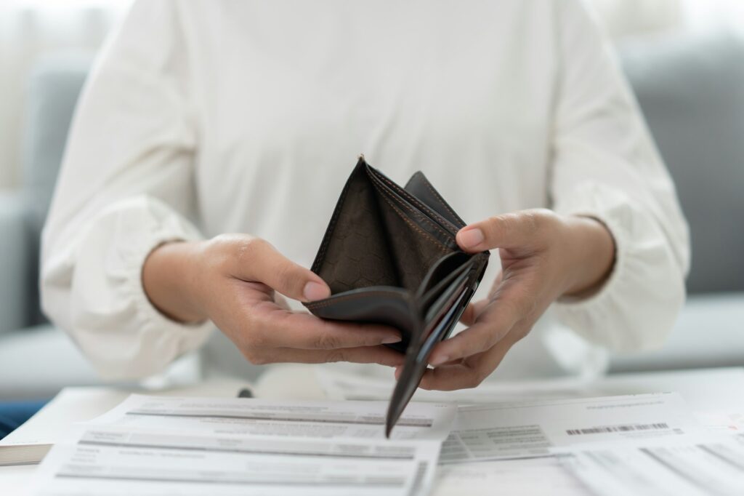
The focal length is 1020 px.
Would you mind estimating how wide the open wallet at (397,268) is in centimeters? -> 10.7
